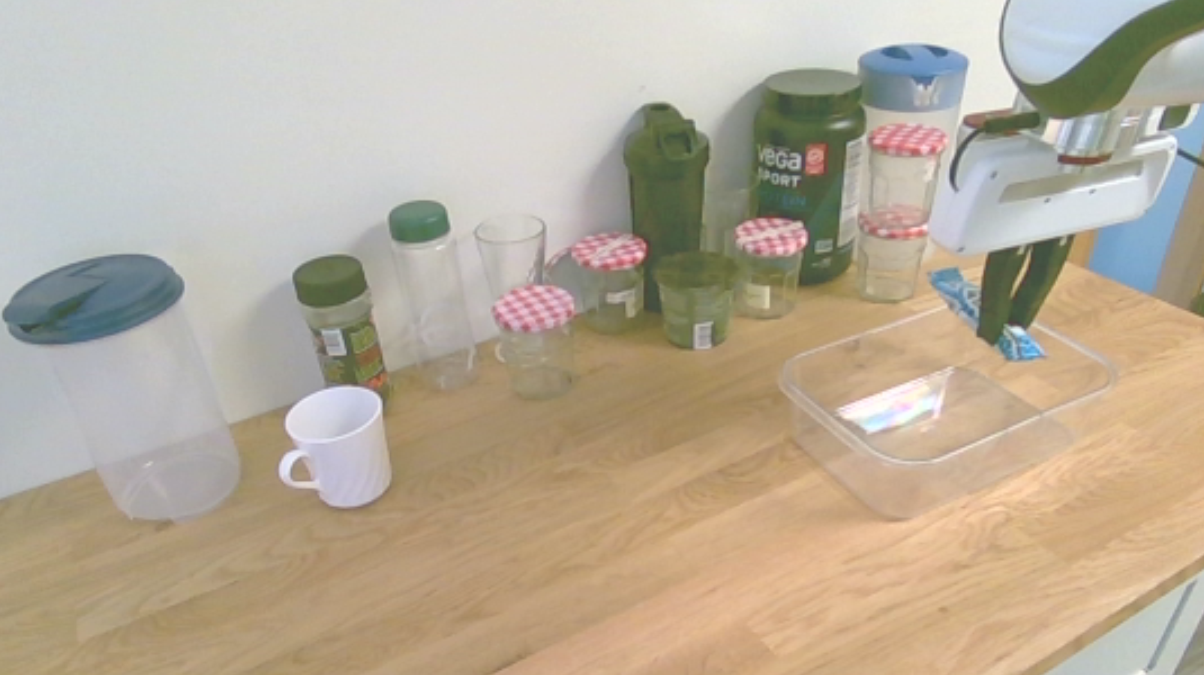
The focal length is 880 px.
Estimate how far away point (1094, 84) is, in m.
0.469
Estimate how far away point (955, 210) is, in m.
0.625
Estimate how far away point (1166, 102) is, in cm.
50.0
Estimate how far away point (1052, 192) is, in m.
0.641
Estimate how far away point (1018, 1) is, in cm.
49.2
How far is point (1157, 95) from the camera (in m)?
0.488
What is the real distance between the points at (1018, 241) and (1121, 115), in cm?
10.5
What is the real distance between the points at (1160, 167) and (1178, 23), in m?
0.287
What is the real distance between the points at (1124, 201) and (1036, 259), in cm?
7.2
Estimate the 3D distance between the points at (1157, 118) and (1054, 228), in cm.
9.4
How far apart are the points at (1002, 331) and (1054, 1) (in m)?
0.307
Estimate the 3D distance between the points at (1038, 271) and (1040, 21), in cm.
26.9
